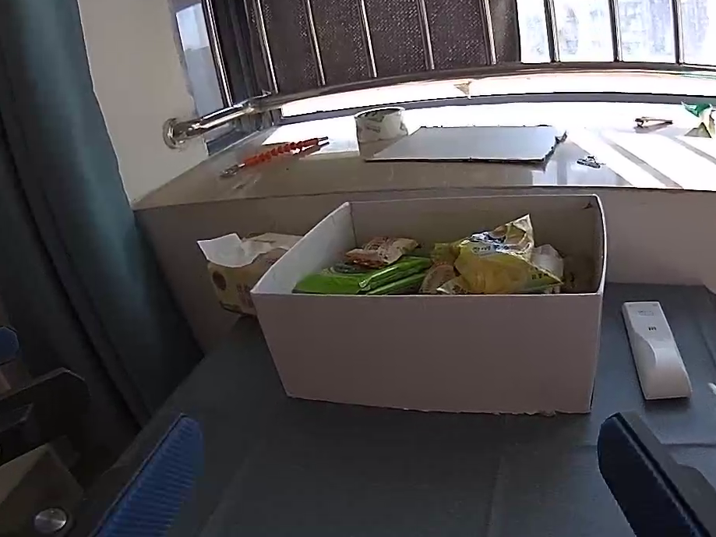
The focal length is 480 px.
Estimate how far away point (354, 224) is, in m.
0.566
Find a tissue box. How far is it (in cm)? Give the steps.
Pixel: (237, 263)
Opposite edges: (249, 237), (251, 315)
Size in pixels = sqrt((251 - 249)**2 + (315 - 237)**2) = 78 px
Real size ~ 10.0 cm
Depth = focal length * real size / size in pixels = 480 * 10.0 / 78 = 61.5 cm
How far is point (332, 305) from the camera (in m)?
0.378
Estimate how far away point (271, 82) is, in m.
1.052
